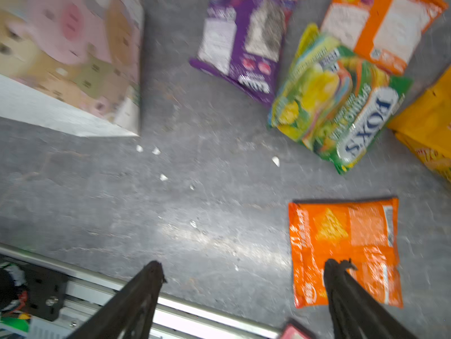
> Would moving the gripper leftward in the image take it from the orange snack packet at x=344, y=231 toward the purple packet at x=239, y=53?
Yes
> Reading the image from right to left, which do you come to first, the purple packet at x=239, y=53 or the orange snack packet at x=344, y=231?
The orange snack packet
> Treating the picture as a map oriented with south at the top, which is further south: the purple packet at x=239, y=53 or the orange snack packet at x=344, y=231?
The purple packet
